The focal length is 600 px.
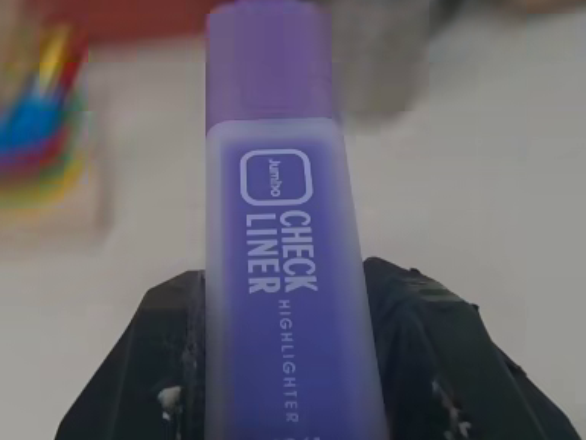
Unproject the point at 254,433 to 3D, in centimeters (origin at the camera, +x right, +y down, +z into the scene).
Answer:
(-0.5, 2.7, 7.4)

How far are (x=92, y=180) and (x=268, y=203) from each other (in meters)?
0.198

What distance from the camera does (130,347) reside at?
0.233ft

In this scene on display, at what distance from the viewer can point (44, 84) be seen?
0.256m

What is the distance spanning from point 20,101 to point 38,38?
0.039 m

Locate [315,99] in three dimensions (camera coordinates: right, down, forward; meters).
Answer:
(0.004, -0.021, 0.109)

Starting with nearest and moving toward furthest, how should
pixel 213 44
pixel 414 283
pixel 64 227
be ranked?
pixel 414 283 → pixel 213 44 → pixel 64 227

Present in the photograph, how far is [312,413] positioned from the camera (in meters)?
0.075

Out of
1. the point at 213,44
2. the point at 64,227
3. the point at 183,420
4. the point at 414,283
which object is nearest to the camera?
the point at 183,420

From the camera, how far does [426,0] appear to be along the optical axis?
30.5 cm

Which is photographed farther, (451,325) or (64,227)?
(64,227)

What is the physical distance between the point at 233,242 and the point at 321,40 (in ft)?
0.160

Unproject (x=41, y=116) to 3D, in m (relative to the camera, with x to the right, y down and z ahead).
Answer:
(-0.106, -0.044, 0.247)

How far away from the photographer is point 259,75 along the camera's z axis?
0.112 metres

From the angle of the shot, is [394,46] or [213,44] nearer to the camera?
[213,44]

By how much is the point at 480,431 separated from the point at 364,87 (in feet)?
0.890

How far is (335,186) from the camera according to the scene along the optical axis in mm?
98

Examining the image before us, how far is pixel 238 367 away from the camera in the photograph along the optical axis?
0.257 ft

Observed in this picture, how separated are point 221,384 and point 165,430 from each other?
0.017m

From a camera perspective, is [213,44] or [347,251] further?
[213,44]

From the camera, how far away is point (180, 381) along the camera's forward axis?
6.6 cm

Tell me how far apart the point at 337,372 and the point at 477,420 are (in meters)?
0.020

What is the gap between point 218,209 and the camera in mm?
96
